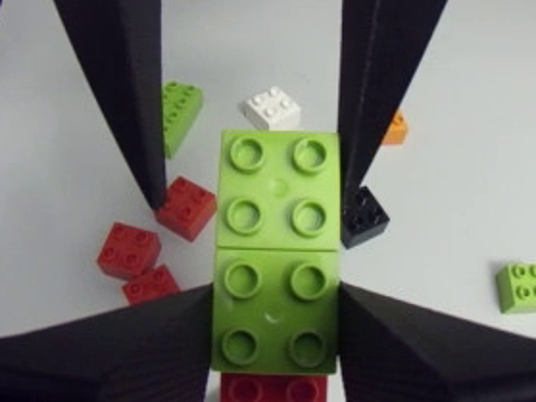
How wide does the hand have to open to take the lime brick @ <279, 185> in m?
0.032
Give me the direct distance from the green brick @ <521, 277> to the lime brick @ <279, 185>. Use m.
0.232
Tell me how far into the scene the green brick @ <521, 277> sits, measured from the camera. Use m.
0.265
